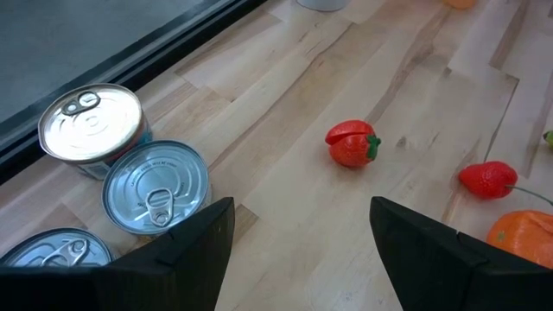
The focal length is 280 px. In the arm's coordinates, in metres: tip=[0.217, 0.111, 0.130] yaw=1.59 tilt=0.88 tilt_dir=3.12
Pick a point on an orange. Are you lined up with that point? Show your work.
Orange: pixel (521, 237)
Spot straight below the gripper: (283, 268)
Offset right in the image ≈ 0.182 m
Offset up in the image ≈ 0.017 m
Image right, in the arm's axes = (cos(yaw), sin(yaw)) = (cos(1.59), sin(1.59)) = (-0.019, 1.000)
Image up, in the arm's axes = (-sin(yaw), cos(yaw)) = (-1.000, -0.019)
Move = offset right * image right + offset up * image up = 0.182 * (-0.019, 1.000) + 0.017 * (-1.000, -0.019) = (-0.020, 0.182) m
Goal = tip + move = (0.217, 0.111) + (-0.020, 0.182) = (0.197, 0.293) m
Distance to move = sqrt((-0.020)^2 + 0.182^2) = 0.183 m
Lined up (within 0.02 m)? 0.183 >= 0.02, so no
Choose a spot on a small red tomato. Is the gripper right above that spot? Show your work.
Small red tomato: pixel (352, 144)
Spot straight below the gripper: (283, 268)
Offset right in the image ≈ 0.063 m
Offset up in the image ≈ 0.103 m
Image right, in the arm's axes = (cos(yaw), sin(yaw)) = (cos(1.59), sin(1.59)) = (-0.019, 1.000)
Image up, in the arm's axes = (-sin(yaw), cos(yaw)) = (-1.000, -0.019)
Move = offset right * image right + offset up * image up = 0.063 * (-0.019, 1.000) + 0.103 * (-1.000, -0.019) = (-0.104, 0.061) m
Goal = tip + move = (0.217, 0.111) + (-0.104, 0.061) = (0.113, 0.172) m
Distance to move = sqrt((-0.104)^2 + 0.061^2) = 0.121 m
Lined up (within 0.02 m)? 0.121 >= 0.02, so no
